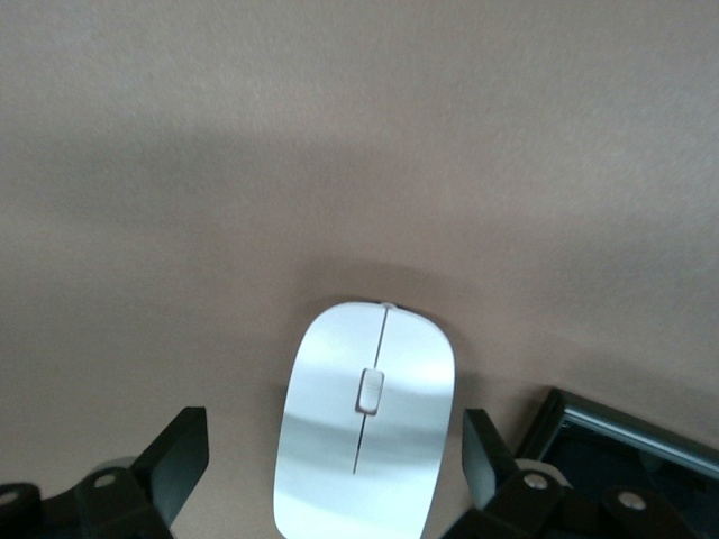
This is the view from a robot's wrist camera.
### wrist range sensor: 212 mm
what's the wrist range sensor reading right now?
212 mm

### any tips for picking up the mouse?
hold it gently by its sides and avoid pressing the buttons or scroll wheel.

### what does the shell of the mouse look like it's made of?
it looks like smooth plastic.

### I need the actual distance from the point at 85,23 to the white mouse at 366,421, not the on-screen one. (in inches) Roughly is fine. Say it as you would aloud.
Seven inches

### For this image, is the white mouse at 366,421 less than 2.4 inches away from the camera?
No

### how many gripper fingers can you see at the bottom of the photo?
there are two gripper fingers in view.

